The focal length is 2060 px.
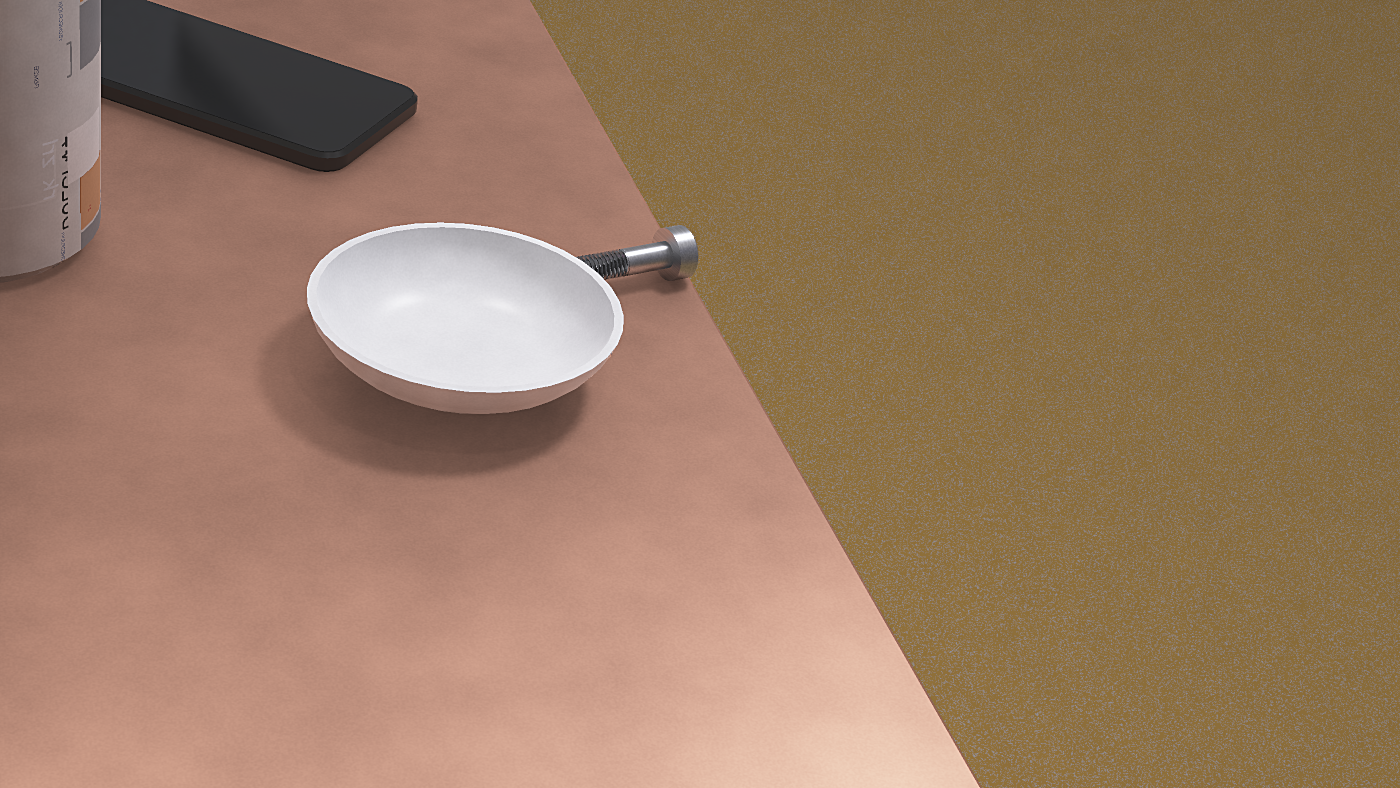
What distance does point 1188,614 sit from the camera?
194.8cm

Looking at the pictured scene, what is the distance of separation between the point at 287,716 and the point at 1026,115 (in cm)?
241.5

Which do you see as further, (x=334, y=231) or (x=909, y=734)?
(x=334, y=231)

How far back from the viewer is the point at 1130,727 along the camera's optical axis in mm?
1799

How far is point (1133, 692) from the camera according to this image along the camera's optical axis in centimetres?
183.9

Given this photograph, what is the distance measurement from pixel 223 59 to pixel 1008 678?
46.70 inches

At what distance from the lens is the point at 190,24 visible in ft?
2.700

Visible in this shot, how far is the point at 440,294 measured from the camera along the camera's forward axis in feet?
2.262

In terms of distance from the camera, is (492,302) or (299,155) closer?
(492,302)

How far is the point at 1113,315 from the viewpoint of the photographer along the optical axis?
2403 mm

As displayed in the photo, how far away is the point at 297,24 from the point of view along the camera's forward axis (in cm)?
85.8

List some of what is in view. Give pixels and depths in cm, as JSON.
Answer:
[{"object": "bolt", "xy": [656, 255], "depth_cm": 72.1}]

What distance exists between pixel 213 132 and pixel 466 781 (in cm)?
33.9

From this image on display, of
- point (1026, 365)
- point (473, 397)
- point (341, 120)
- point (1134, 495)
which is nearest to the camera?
point (473, 397)

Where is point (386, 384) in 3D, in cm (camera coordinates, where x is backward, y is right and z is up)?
(-61.9, -9.4, 0.3)

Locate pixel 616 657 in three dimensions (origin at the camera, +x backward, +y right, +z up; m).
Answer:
(-0.562, -0.023, -0.072)

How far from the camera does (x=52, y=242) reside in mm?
662

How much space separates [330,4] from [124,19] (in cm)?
9.5
